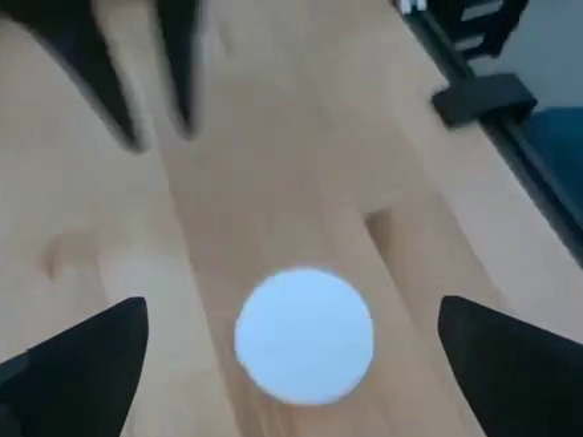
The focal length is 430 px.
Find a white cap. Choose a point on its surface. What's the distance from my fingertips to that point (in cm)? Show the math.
Where the fingertips would meet: at (297, 318), depth: about 11.0 cm
White cap: at (303, 336), depth: about 13.7 cm
Forward = object depth - fingertip depth = 13.7 - 11.0 = 2.7 cm
Right of the fingertips: about 0.5 cm
Down from the fingertips: about 1.1 cm
Distance = sqrt(forward^2 + right^2 + down^2) = sqrt(2.7^2 + 0.5^2 + 1.1^2) = 3.0 cm
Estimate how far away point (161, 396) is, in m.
0.191
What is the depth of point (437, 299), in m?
0.200
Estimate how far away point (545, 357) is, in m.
0.073
